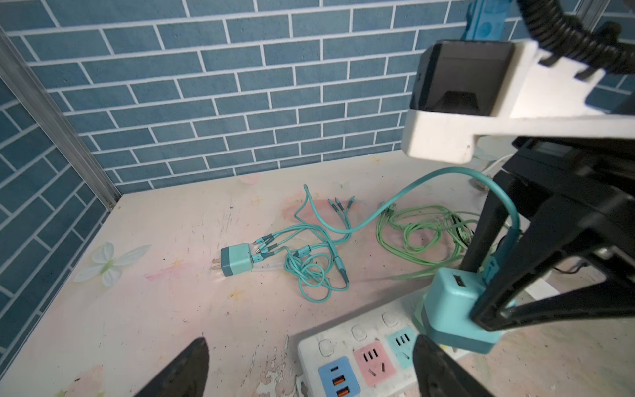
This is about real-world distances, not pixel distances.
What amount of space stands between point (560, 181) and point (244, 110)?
553 millimetres

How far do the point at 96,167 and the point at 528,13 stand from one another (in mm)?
735

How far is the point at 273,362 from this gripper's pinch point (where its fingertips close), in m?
0.219

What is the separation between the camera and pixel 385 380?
0.229 m

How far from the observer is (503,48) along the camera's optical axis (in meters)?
0.077

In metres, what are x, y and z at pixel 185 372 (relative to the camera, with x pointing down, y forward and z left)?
(0.048, 0.075, 0.041)

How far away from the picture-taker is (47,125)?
439 mm

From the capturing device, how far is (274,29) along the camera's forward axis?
0.445 metres

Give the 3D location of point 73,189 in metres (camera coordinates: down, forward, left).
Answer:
(-0.058, 0.488, 0.515)

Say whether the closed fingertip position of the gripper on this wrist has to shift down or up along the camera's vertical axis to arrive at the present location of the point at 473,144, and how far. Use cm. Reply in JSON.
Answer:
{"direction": "up", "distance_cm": 7.8}

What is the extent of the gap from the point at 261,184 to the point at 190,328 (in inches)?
12.78

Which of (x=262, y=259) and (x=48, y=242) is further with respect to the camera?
(x=48, y=242)

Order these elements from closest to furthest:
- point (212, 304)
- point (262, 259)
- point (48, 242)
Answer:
point (212, 304) < point (262, 259) < point (48, 242)

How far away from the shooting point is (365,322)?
27.2cm

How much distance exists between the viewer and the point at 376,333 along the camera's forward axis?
26.1 cm

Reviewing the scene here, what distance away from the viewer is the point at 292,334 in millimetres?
296

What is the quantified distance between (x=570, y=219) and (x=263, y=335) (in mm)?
304

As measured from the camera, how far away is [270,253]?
38.4 centimetres

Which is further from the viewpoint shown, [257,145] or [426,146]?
[257,145]

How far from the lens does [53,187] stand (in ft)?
1.462

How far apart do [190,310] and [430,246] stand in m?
0.398

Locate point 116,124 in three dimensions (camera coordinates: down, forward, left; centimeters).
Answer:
(-19.3, 49.2, 42.5)

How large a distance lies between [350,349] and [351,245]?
17.4 centimetres

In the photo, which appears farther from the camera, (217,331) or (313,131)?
(313,131)

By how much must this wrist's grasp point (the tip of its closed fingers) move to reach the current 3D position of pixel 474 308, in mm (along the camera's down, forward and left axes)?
(-7, 22, -87)

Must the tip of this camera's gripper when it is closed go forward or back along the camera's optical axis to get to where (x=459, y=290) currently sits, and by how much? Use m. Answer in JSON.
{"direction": "forward", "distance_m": 0.025}

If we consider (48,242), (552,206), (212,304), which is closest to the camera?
(552,206)
